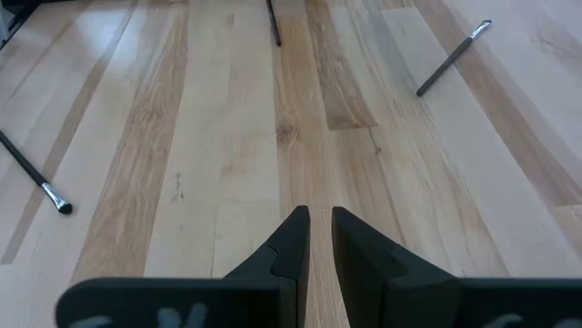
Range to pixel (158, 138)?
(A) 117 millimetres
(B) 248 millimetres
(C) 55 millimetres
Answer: B
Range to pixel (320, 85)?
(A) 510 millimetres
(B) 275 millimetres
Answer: B
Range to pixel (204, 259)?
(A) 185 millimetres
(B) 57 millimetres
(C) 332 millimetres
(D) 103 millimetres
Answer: A
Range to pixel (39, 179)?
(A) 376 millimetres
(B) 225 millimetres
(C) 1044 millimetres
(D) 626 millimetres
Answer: B
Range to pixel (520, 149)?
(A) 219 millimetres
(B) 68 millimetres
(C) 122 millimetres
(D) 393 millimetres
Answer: A
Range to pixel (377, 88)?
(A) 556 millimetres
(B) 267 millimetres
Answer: B
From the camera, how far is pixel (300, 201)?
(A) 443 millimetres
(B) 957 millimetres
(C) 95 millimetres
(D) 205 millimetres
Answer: D
